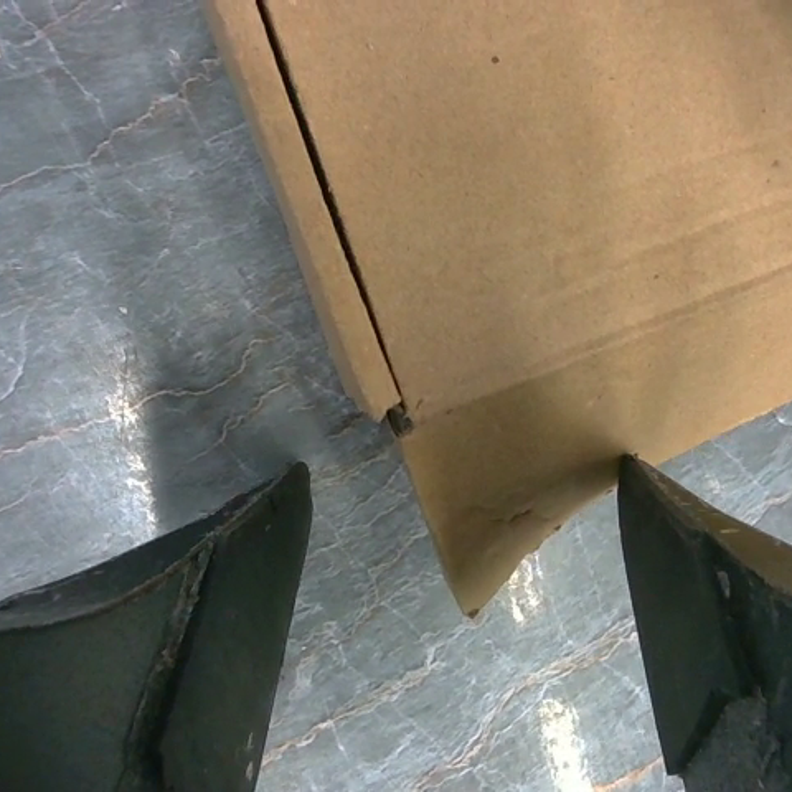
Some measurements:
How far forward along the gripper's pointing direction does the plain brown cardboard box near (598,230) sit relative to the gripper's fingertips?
17 mm.

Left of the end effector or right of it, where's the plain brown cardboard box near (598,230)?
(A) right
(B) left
(A) right

